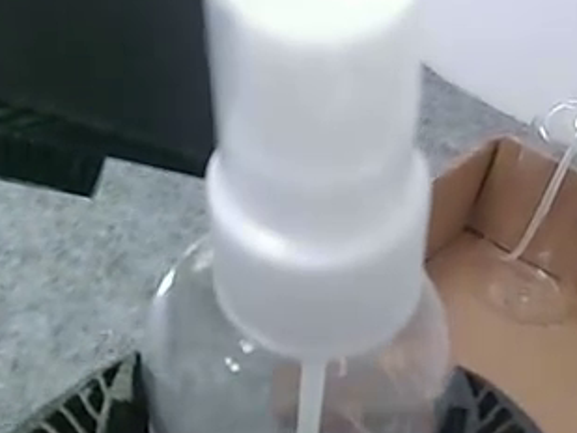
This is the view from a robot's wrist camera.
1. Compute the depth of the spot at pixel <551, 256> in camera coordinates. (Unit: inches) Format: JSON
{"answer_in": 14.1}
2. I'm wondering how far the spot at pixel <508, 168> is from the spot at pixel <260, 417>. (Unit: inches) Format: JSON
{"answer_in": 11.3}
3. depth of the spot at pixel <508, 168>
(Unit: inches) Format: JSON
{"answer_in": 14.5}
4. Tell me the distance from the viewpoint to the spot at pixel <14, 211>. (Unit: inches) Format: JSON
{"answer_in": 14.1}
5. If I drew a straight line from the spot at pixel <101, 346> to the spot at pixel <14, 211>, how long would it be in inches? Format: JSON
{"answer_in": 3.5}
